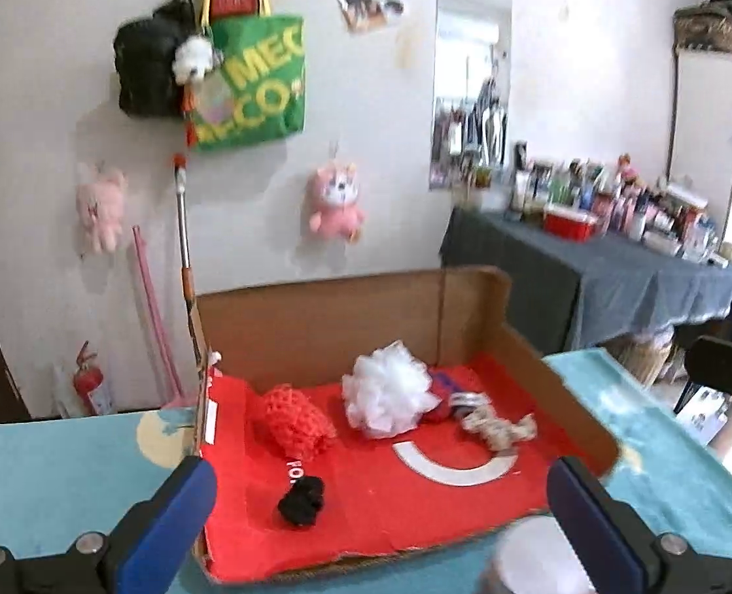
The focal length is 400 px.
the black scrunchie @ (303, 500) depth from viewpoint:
29.2 centimeters
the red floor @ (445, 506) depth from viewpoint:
31.6 centimeters
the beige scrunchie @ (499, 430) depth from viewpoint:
37.4 centimeters
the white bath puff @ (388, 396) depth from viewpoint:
37.9 centimeters
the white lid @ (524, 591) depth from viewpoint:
13.6 centimeters
